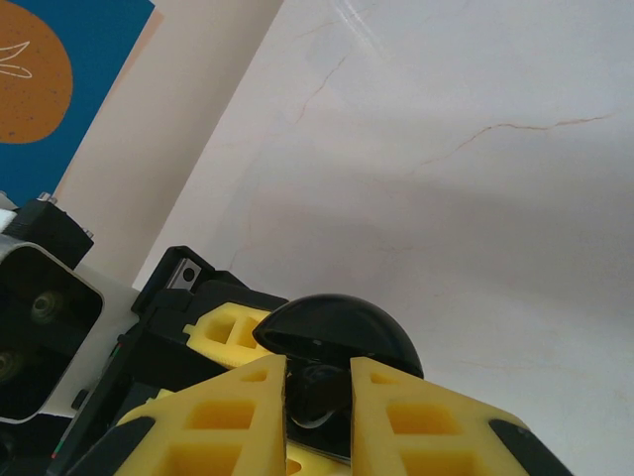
Let me check the distance from the point at (x=139, y=238) to the domed lid at pixel (x=342, y=322).
(1) 0.589 m
(2) 0.899 m
1
what depth is the domed lid at pixel (x=342, y=322) at
(1) 0.099 m
(2) 0.046 m
1
How far away does the point at (x=173, y=24) sit from the point where this was shot?
(1) 1.148 m
(2) 0.561 m
(3) 0.803 m
(4) 1.641 m
2
depth from camera for the point at (x=141, y=35)
(1) 1.047 m
(2) 0.538 m
2
Could you check if the point at (x=133, y=190) is closer to the camera than 0.86 m?
(1) No
(2) Yes
2
Where along the depth axis is the point at (x=171, y=339), counting from the camera?
(1) 0.138 m
(2) 0.066 m
1
